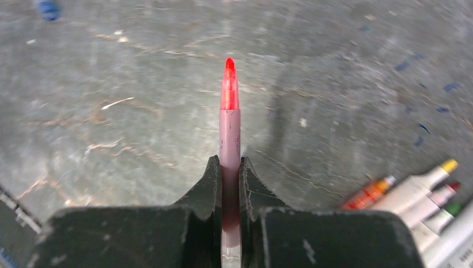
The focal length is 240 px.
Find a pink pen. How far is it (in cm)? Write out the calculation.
Location: (228, 131)
Endpoints: (220, 152), (240, 152)
Size in the image = 240 - 220 = 20 px
Actual size ~ 1.0 cm
Depth = focal length * actual size / size in the image = 240 * 1.0 / 20 = 12.0 cm
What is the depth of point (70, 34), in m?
0.218
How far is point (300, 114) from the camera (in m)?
0.162
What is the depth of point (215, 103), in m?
0.180
